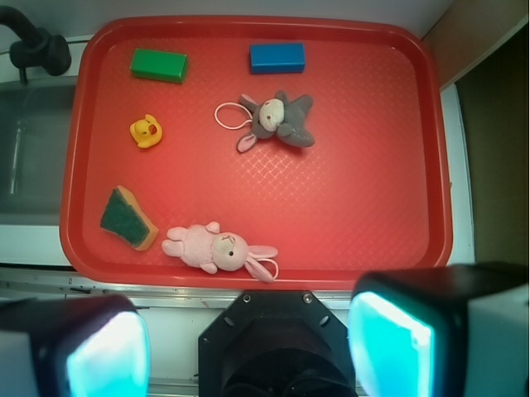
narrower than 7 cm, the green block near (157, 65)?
Yes.
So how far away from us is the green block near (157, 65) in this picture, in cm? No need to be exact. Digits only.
30
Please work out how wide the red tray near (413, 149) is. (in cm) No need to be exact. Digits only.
41
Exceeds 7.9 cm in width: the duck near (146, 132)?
No.
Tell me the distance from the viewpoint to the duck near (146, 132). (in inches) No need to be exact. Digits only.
11
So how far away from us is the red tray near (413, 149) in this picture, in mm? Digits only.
301
